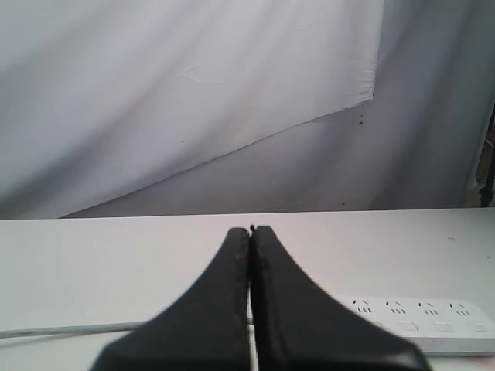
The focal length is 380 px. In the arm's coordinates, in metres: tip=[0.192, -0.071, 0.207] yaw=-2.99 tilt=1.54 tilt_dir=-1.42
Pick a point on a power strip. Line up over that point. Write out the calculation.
Power strip: pixel (425, 321)
Where the gripper would land: below the image
Offset right in the image ≈ 0.236 m
Offset up in the image ≈ 0.239 m
Image right, in the arm's axes = (cos(yaw), sin(yaw)) = (cos(-2.99), sin(-2.99)) = (-0.989, -0.151)
Image up, in the arm's axes = (-sin(yaw), cos(yaw)) = (0.151, -0.989)
Move = offset right × image right + offset up × image up = 0.236 × (-0.989, -0.151) + 0.239 × (0.151, -0.989) = (-0.197, -0.272) m
New position = tip + move = (0.192, -0.071) + (-0.197, -0.272) = (-0.005, -0.343) m
Length of the move = √((-0.197)² + (-0.272)²) = 0.336 m
Lined up before moving (within 0.02 m)? 0.336 ≥ 0.02, so no
